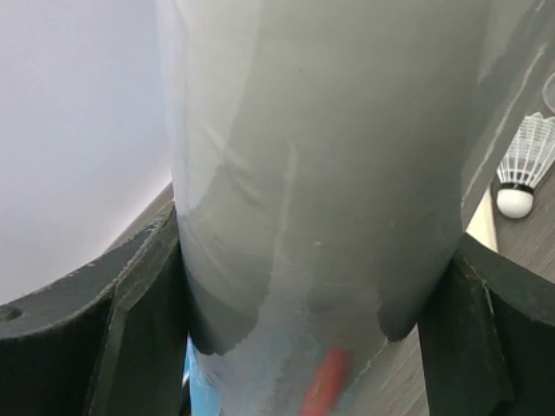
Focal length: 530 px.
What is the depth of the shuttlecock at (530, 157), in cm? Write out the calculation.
Real span: about 8.2 cm
Opposite edges: (502, 212), (551, 117)
Span in the image = sqrt((551 - 502)^2 + (212 - 117)^2) = 107 px
Depth = focal length * real span / span in the image = 530 * 8.2 / 107 = 40.6 cm
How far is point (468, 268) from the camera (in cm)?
9.7
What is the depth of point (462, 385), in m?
0.096
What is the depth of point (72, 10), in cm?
62.3
